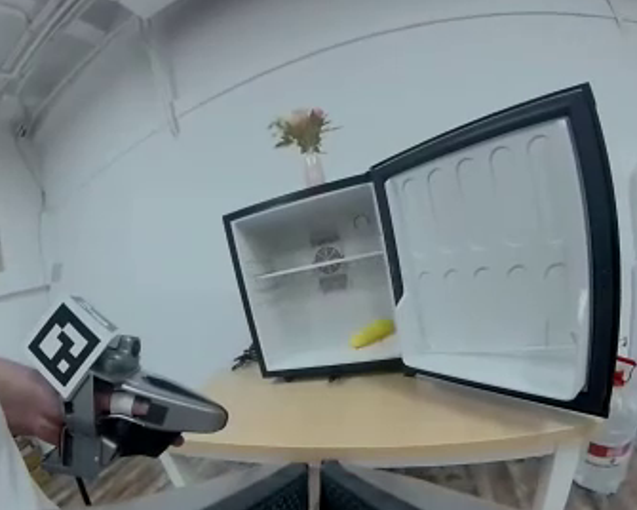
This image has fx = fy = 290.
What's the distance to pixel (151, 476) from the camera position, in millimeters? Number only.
1291
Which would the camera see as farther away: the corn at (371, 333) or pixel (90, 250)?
pixel (90, 250)
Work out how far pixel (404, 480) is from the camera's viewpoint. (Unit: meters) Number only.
0.076
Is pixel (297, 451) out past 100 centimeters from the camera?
No.
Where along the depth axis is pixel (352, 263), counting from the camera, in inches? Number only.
34.2
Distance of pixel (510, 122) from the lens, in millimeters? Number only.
363
